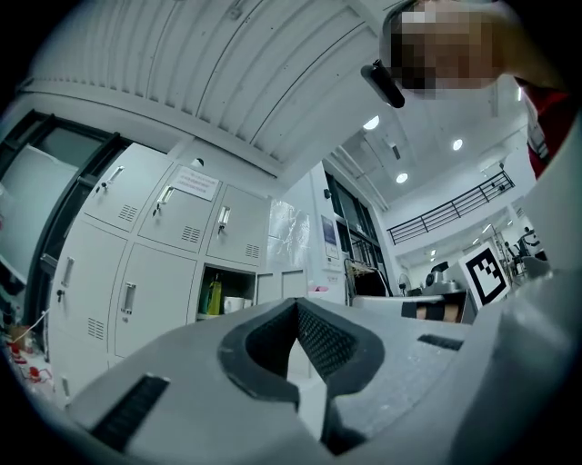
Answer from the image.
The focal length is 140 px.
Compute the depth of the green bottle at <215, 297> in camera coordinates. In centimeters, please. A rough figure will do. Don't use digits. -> fifty-five centimetres
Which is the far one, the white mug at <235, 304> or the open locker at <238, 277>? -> the open locker
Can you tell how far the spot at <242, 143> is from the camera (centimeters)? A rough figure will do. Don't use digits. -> one hundred forty-eight centimetres
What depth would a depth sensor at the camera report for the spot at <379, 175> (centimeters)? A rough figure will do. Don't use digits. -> four hundred fifty-six centimetres
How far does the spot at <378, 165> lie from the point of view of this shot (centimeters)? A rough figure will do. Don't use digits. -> four hundred twenty-four centimetres
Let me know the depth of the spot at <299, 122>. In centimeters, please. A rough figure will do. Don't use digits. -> one hundred thirty-four centimetres
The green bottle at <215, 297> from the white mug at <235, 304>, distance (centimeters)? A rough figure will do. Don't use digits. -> ten centimetres
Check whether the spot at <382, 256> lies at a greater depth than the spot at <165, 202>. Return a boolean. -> true
